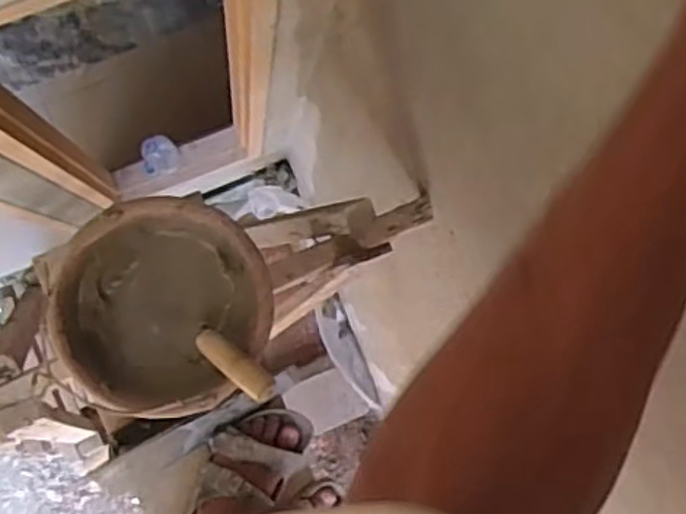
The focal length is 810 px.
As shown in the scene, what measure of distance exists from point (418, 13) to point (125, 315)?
19.67 inches

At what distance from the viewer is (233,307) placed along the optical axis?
1.009 m

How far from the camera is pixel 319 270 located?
1197mm

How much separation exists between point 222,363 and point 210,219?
0.563ft

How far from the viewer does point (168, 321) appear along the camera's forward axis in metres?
1.026

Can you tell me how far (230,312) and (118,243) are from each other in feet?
0.526

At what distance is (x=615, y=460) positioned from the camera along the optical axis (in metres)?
0.281

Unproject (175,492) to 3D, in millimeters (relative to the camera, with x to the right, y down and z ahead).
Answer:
(-238, 335, 1110)

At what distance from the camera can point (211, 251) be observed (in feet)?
3.412

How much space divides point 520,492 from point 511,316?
0.056 metres

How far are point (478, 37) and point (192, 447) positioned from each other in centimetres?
62.6

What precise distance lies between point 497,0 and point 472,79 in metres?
0.145

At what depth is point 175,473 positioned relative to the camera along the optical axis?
109.9 centimetres

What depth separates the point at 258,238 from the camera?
52.88 inches

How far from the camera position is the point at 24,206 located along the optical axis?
2.083 meters

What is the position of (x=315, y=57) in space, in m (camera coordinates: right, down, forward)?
(-0.054, -0.367, 1.628)

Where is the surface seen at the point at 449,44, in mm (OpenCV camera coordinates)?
(115, -225, 939)

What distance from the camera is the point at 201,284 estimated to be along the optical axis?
104.0 centimetres

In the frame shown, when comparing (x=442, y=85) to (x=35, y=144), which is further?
(x=35, y=144)
